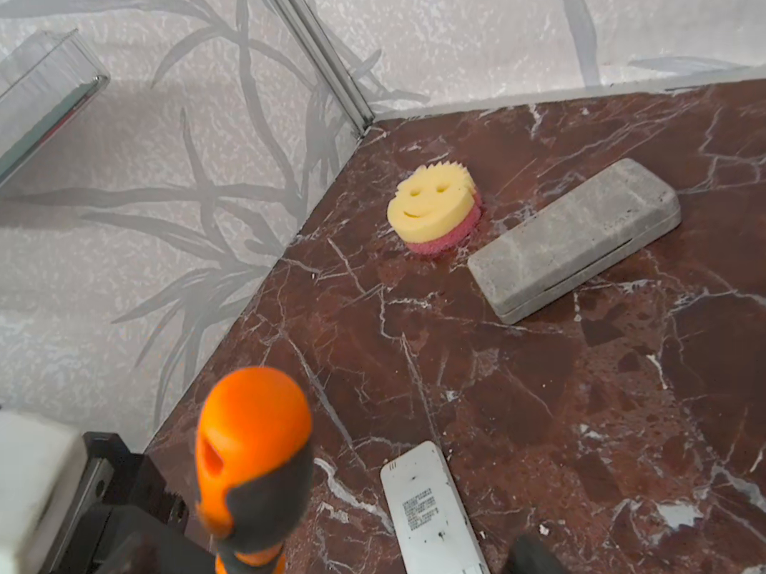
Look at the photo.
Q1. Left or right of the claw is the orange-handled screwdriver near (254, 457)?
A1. Left, judging by the image.

